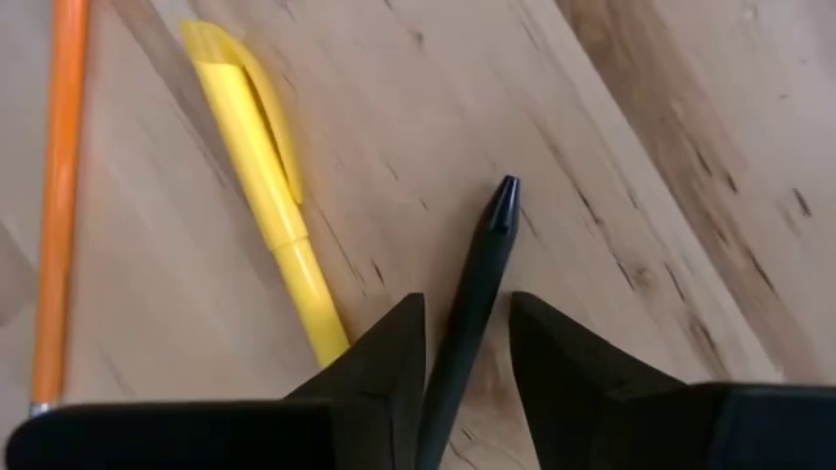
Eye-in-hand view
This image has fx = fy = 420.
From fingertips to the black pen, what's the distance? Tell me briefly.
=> The gap is 0.029 m.
